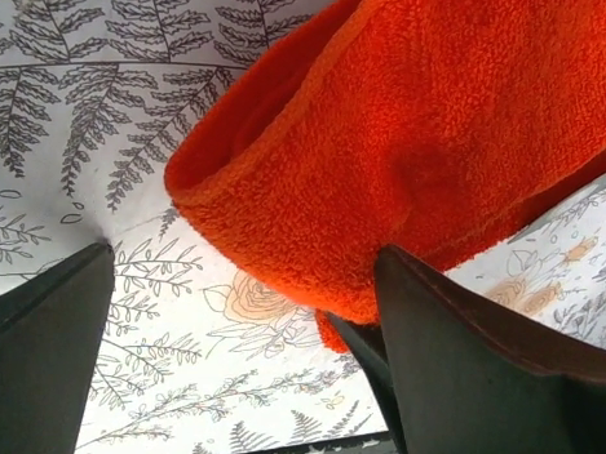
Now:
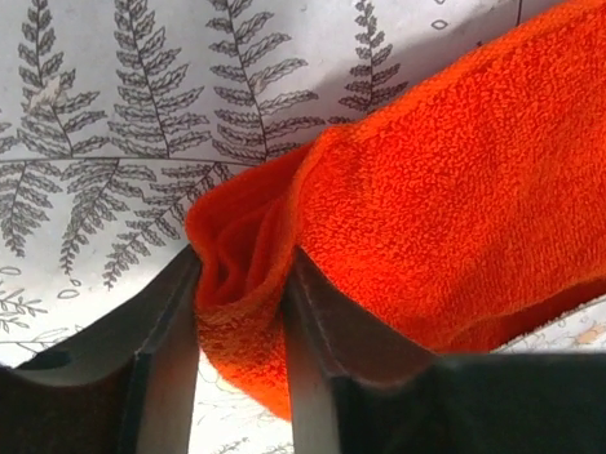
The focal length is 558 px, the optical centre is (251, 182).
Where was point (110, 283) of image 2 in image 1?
[114, 205]
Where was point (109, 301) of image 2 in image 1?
[113, 225]
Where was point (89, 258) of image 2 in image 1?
[92, 178]
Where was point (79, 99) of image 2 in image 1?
out of view
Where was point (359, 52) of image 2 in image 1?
out of view
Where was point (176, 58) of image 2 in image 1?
out of view
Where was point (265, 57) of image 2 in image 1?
out of view
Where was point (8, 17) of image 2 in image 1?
out of view
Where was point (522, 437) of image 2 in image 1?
on the gripper
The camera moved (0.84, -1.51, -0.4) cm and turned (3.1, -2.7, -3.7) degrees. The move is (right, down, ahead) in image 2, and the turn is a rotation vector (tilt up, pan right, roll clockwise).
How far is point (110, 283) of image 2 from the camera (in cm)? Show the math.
Same point in image 1: (114, 205)
Lens distortion: small
Without the rotation = (114, 205) rotated by (-3.1, 2.7, 3.7) degrees = (139, 227)
Shift in y = 227 - 283 = -56 px
Pixels from centre = 227 - 182 = 45 px
Depth = (focal length * move down - pixels from centre * move ahead) / shift = (558 * (-1.51) - 45 * (-0.4)) / (-56) = (-842.58 - (-18)) / (-56) = -824.58 / (-56) = 14.7 cm
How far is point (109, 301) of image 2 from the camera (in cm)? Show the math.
Same point in image 1: (113, 225)
Lens distortion: small
Without the rotation = (113, 225) rotated by (-3.1, 2.7, 3.7) degrees = (137, 247)
Shift in y = 247 - 301 = -54 px
Pixels from centre = 247 - 182 = 65 px
Depth = (focal length * move down - pixels from centre * move ahead) / shift = (558 * (-1.51) - 65 * (-0.4)) / (-54) = (-842.58 - (-26)) / (-54) = -816.58 / (-54) = 15.1 cm
